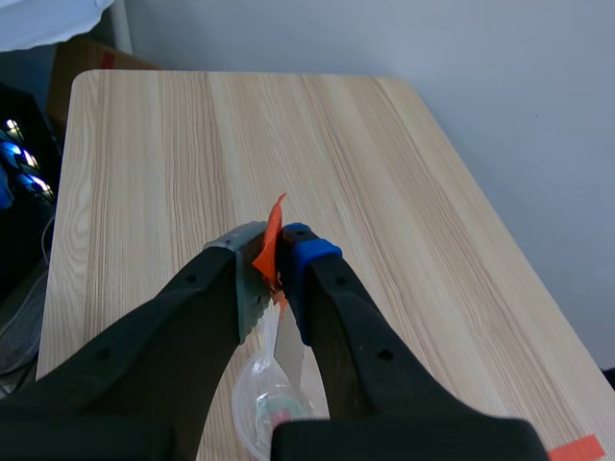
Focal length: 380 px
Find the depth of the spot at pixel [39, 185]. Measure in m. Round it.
roughly 1.14 metres
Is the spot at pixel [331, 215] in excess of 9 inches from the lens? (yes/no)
yes
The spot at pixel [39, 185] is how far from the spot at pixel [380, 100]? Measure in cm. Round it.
roughly 107 centimetres
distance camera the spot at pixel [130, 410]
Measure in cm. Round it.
roughly 6 centimetres
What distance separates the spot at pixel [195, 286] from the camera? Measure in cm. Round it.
roughly 9 centimetres
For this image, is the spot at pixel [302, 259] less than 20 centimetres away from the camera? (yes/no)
yes
